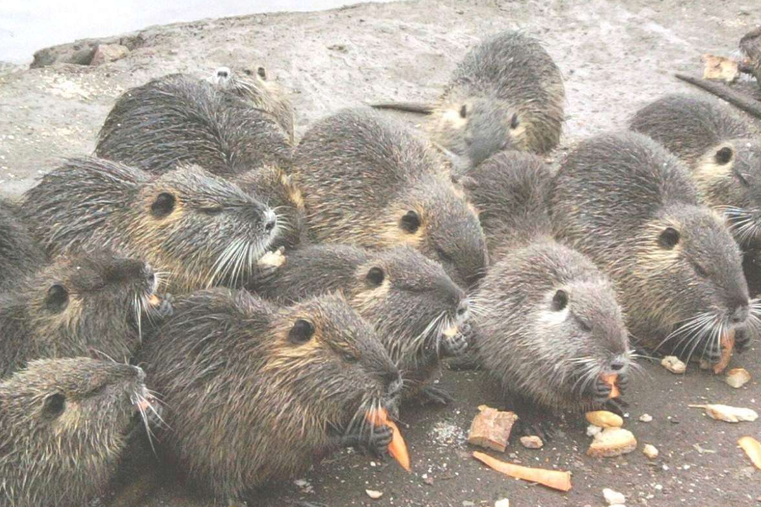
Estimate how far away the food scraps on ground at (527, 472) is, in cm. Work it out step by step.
Edges: (472, 456), (572, 480)
True span ≈ 28.4 cm
Span in the image = √((572 - 472)² + (480 - 456)²) = 103 px
Focal length ≈ 1150 px
Distance from the camera = focal length · true span / span in the image = 1150 · 28.4 / 103 = 317.1 cm
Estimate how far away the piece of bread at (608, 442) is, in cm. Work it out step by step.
Edges: (588, 447), (636, 445)
True span ≈ 14.1 cm
Span in the image = √((636 - 588)² + (447 - 445)²) = 48 px
Distance from the camera = focal length · true span / span in the image = 1150 · 14.1 / 48 = 337.8 cm
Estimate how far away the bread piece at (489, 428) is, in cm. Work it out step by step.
Edges: (498, 409), (485, 448)
True span ≈ 12.0 cm
Span in the image = √((498 - 485)² + (448 - 409)²) = 41 px
Distance from the camera = focal length · true span / span in the image = 1150 · 12.0 / 41 = 336.6 cm
